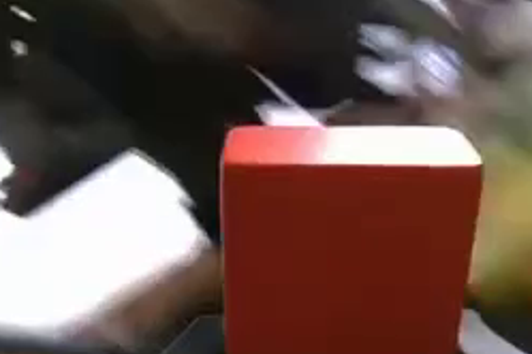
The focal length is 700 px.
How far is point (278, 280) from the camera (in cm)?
8.7
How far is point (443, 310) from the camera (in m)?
0.09
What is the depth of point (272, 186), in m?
0.08
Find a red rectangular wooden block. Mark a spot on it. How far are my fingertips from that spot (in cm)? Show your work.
Where the fingertips would meet: at (337, 343), depth ≈ 10.9 cm
Red rectangular wooden block: at (349, 329), depth ≈ 8.9 cm
Ahead = object depth − fingertip depth = 8.9 − 10.9 = -2.0 cm
Right of the fingertips ≈ 0.0 cm
Down from the fingertips ≈ -0.5 cm
Distance = √(ahead² + right² + down²) = √((-2.0)² + 0.0² + (-0.5)²) = 2.1 cm
